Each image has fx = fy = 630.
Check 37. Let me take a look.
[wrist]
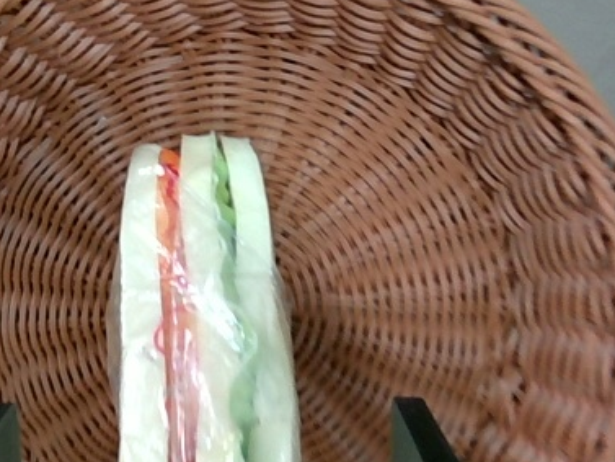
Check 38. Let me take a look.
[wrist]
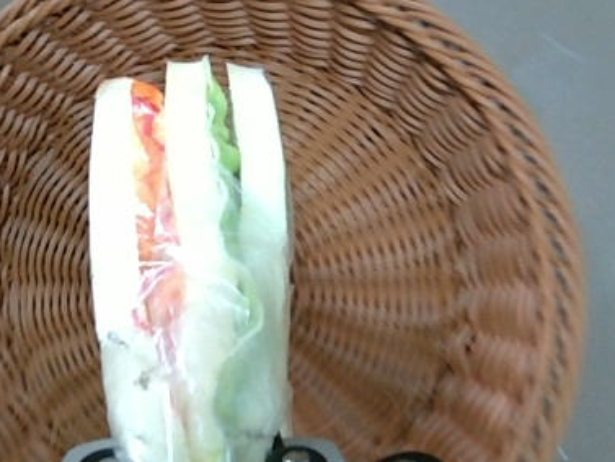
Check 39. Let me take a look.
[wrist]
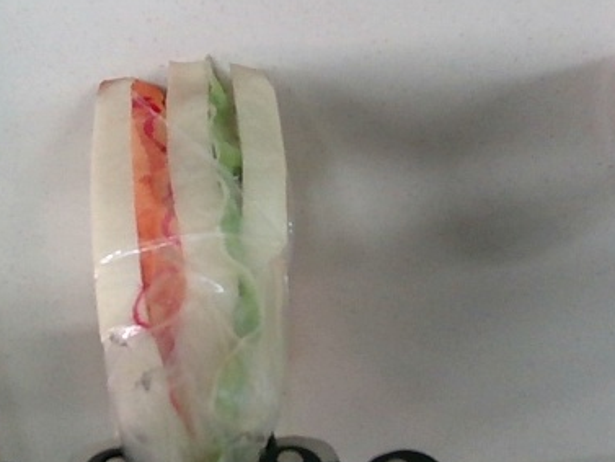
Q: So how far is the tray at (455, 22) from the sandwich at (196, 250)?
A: 0.113 m.
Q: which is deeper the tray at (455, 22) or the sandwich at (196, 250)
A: The tray.
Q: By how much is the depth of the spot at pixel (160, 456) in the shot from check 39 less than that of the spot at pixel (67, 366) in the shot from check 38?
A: 0.190 m.
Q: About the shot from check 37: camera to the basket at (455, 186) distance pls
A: 0.256 m.
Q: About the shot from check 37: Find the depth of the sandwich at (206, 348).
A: 0.179 m.
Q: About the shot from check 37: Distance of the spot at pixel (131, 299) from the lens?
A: 0.190 m.
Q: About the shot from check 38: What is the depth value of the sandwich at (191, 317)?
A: 0.126 m.
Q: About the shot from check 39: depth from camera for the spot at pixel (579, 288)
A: 0.225 m.
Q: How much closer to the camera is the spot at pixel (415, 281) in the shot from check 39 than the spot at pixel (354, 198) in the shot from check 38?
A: 0.075 m.
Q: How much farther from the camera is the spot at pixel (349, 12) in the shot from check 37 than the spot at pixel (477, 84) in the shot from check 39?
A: 0.033 m.
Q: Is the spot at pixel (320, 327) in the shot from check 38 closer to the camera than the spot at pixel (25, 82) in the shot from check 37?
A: No.
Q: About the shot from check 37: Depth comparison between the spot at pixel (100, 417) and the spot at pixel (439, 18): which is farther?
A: The spot at pixel (100, 417).
